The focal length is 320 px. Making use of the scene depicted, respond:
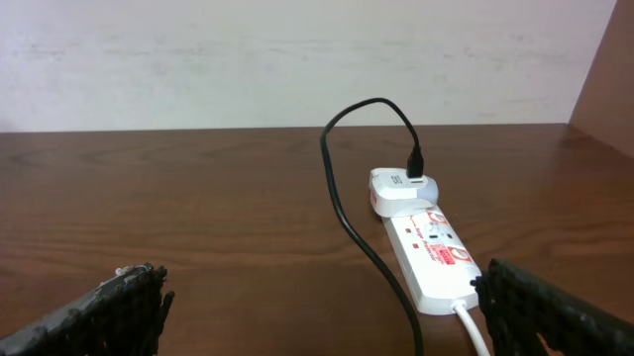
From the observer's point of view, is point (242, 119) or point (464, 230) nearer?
point (464, 230)

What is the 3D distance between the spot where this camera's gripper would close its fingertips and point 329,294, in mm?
210

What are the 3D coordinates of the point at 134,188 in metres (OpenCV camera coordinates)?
(-0.249, 0.017, 0.444)

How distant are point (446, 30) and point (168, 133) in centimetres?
53.0

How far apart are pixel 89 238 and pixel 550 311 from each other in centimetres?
42.1

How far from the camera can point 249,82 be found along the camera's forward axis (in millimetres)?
575

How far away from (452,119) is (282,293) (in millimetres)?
507

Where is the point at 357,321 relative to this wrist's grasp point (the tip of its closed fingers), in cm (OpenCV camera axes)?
(3.6, 8.7, 17.2)

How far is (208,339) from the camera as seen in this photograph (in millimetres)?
255

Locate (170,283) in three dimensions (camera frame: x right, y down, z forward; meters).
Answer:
(-0.136, 0.102, 0.303)

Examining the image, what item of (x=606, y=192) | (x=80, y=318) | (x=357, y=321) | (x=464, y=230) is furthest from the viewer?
(x=606, y=192)

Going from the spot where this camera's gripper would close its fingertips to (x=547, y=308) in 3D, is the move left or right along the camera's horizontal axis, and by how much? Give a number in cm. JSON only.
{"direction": "right", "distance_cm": 4.9}

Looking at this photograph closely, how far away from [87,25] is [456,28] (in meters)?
0.61

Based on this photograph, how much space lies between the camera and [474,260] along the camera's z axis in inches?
13.08

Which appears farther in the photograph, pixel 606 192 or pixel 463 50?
pixel 463 50

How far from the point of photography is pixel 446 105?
619mm

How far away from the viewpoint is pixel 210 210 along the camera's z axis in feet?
1.31

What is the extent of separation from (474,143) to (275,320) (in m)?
0.47

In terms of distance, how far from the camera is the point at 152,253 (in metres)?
0.34

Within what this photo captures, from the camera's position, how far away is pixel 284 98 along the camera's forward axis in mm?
594

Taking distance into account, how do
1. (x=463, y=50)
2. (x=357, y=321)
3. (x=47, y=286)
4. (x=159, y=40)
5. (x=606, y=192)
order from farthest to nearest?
(x=463, y=50) → (x=159, y=40) → (x=606, y=192) → (x=47, y=286) → (x=357, y=321)

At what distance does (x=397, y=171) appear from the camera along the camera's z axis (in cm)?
36.1

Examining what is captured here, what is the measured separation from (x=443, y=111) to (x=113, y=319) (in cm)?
64.9

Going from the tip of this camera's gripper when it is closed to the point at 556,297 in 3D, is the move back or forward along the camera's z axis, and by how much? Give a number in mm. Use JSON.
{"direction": "back", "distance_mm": 26}

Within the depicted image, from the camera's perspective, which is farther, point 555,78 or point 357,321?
point 555,78

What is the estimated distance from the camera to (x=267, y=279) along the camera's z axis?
0.31m

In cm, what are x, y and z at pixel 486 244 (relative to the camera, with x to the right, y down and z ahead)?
(18.9, 7.5, 34.9)
